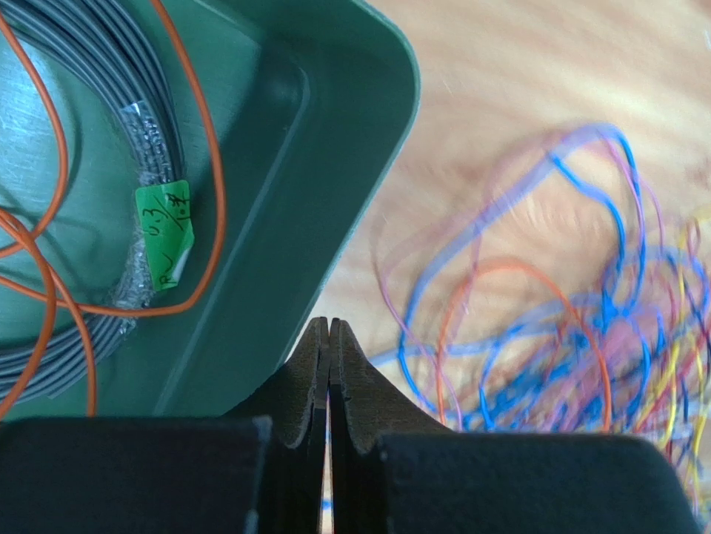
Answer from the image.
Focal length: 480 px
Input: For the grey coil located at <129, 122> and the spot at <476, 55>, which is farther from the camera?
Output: the spot at <476, 55>
